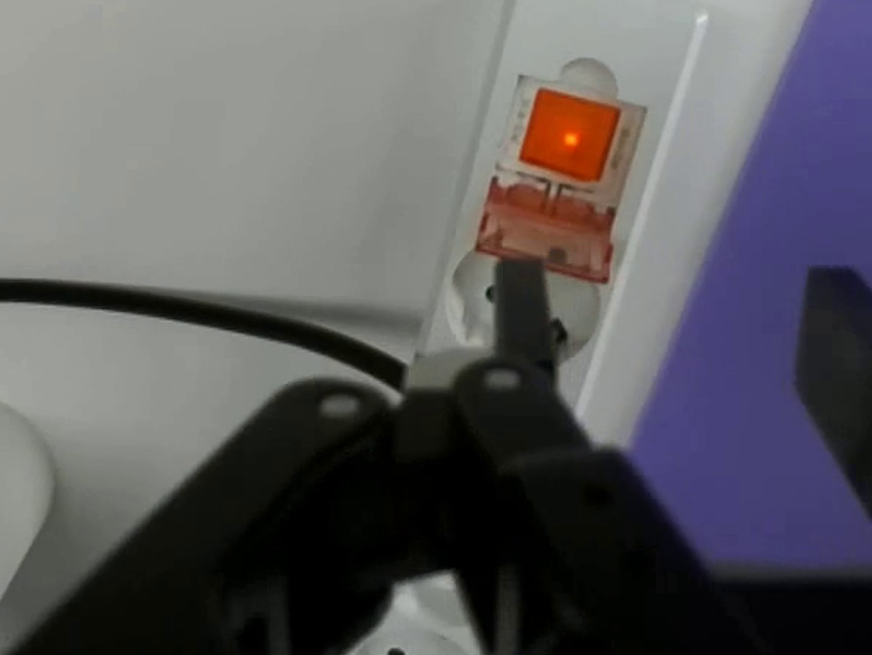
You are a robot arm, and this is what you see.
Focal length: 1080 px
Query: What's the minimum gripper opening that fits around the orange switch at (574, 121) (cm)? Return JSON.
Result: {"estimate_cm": 2.2}
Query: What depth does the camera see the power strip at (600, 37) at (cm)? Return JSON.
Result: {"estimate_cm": 26.6}
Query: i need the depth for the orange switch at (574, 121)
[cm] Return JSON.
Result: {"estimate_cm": 27.3}
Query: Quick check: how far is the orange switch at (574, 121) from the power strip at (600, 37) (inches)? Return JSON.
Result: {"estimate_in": 0.9}
